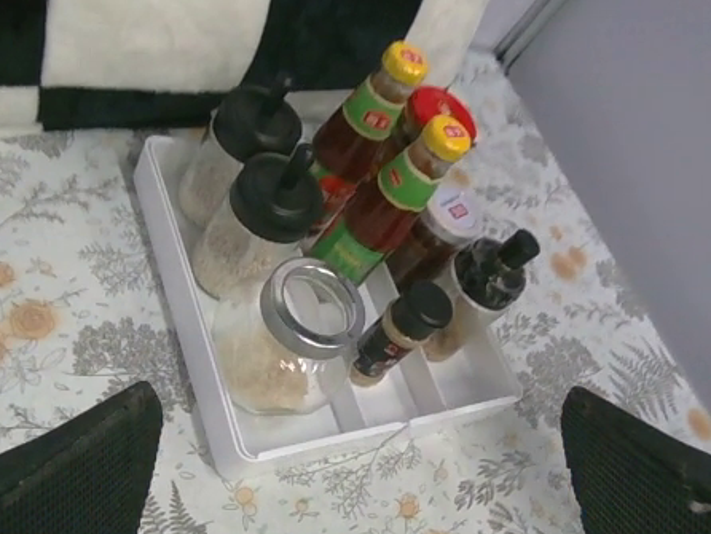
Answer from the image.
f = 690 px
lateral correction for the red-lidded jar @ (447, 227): right
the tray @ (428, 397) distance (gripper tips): 42.4 cm
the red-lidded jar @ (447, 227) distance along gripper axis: 33.4 cm
